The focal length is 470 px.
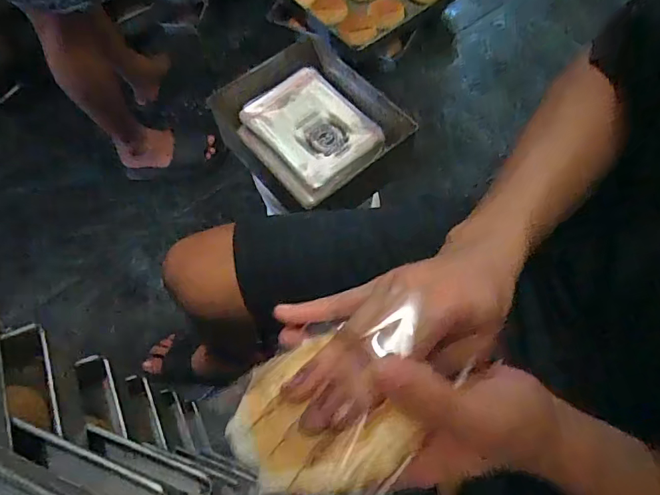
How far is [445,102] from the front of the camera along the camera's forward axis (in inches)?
50.94

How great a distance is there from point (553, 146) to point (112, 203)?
1056 millimetres

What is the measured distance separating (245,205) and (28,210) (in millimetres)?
515

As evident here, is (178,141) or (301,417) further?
(178,141)

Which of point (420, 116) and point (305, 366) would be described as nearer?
point (305, 366)

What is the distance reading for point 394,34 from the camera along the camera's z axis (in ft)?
4.097

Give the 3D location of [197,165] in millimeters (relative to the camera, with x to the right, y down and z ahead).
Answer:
(-330, -205, 1185)

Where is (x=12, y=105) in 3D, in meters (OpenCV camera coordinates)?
(-0.919, -0.411, 1.373)

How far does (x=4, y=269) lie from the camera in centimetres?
106.4

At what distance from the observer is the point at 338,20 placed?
4.207 ft

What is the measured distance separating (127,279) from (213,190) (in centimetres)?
29.1

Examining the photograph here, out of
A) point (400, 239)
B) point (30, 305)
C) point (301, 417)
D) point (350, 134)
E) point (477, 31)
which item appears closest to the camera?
point (301, 417)

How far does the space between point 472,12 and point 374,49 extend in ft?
1.115

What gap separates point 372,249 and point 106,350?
71.2 centimetres

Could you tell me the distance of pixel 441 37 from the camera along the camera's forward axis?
1.310 metres

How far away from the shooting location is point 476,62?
136.1cm

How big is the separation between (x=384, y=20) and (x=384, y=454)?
128.5cm

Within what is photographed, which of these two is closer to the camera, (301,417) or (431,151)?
(301,417)

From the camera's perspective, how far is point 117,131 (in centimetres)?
115.0

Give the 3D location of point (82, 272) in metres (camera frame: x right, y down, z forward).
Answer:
(-0.575, 0.058, 1.104)

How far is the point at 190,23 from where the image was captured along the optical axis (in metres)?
1.413

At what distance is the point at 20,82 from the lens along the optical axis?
138.1cm

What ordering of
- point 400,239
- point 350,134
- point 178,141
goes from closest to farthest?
1. point 400,239
2. point 350,134
3. point 178,141
